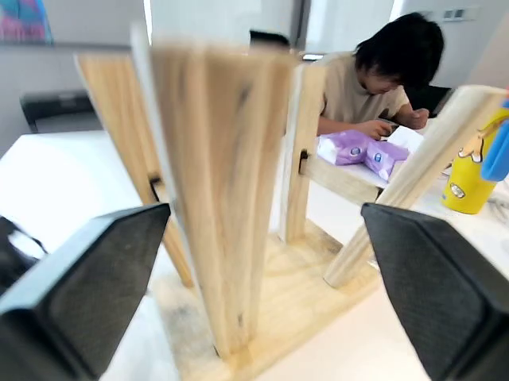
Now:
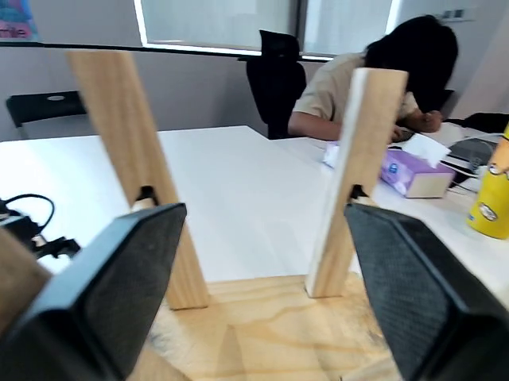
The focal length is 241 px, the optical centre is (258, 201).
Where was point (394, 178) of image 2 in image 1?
[379, 167]
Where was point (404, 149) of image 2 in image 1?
[389, 141]
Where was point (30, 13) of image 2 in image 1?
[45, 13]
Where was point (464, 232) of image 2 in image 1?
[436, 210]
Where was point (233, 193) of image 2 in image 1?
hidden
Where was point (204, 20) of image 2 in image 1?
[208, 20]
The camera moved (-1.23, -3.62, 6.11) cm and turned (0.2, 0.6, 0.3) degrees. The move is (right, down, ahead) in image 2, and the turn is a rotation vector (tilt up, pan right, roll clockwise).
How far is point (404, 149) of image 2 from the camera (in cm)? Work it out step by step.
Same point in image 1: (389, 141)
Lens distortion: small
Without the rotation = (389, 141) rotated by (-0.2, -0.6, -0.3) degrees = (385, 142)
Shift in x = 385 - 404 = -19 px
Pixels from centre = 385 - 258 = 127 px
Depth = (focal length × move right - pixels from centre × move ahead) / shift = (241 × (-1.23) - 127 × 6.11) / (-19) = (-296.43 - 775.97) / (-19) = -1072.4 / (-19) = 56.4 cm
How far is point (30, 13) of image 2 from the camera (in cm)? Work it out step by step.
Same point in image 1: (45, 13)
Lens distortion: too large to triangulate
Depth ≈ 107.5 cm
